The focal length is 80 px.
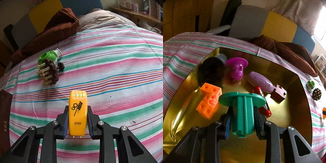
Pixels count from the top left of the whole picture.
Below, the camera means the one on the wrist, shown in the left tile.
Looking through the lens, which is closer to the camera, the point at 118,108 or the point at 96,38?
the point at 118,108

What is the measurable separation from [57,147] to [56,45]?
1.096 ft

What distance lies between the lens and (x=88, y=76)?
16.9cm

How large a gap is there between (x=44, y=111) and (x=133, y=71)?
222 millimetres

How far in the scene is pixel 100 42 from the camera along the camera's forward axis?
0.696 ft

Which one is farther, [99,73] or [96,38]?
[96,38]

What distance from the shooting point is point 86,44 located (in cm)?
22.8

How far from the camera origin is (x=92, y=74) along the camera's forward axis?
0.168 metres

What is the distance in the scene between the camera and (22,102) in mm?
182

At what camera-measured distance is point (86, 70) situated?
0.178 m

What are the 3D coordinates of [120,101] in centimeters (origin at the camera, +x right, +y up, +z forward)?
(7.1, -3.5, 12.3)

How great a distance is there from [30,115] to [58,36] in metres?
0.290

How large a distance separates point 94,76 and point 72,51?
4.60 inches

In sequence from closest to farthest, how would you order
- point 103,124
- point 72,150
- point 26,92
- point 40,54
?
point 103,124 → point 72,150 → point 26,92 → point 40,54

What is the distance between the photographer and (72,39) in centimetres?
26.6

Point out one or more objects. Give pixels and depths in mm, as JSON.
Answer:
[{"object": "green-and-white toy", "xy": [49, 56], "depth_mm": 195}, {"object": "brown spiked massager", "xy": [50, 72], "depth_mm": 152}, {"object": "striped bedspread", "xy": [122, 75], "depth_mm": 147}, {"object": "brown blanket", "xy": [53, 32], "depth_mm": 244}]

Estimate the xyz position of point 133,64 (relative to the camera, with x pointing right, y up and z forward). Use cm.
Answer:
(12.6, 4.4, 15.2)

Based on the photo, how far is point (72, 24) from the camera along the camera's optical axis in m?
0.227
